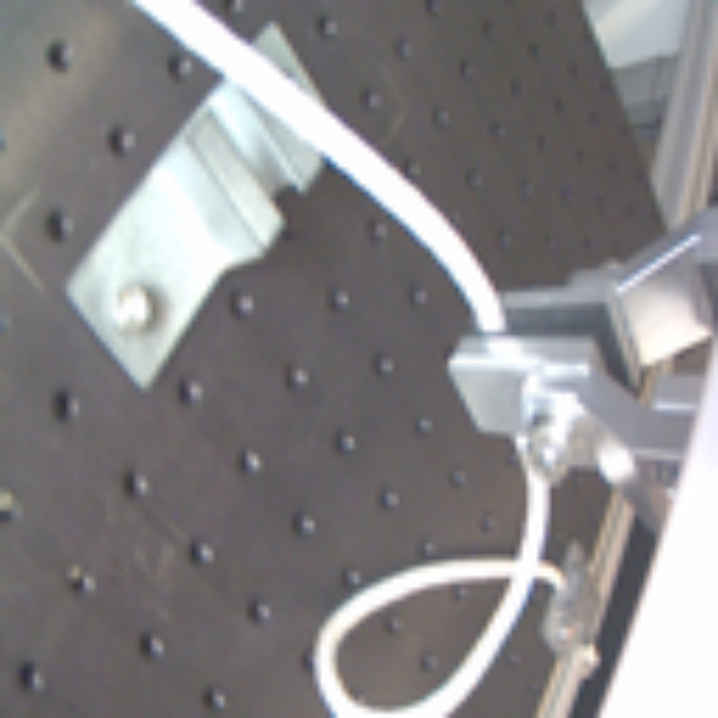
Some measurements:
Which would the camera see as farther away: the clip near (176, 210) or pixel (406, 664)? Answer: Pixel (406, 664).
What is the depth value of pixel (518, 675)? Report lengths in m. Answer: 0.251 m.
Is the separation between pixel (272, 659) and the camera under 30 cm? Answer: Yes.
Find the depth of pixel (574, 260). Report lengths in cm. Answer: 27.5 cm.
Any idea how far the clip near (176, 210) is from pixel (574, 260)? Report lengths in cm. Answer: 19.9 cm.
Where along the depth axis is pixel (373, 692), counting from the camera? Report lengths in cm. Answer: 19.9 cm.
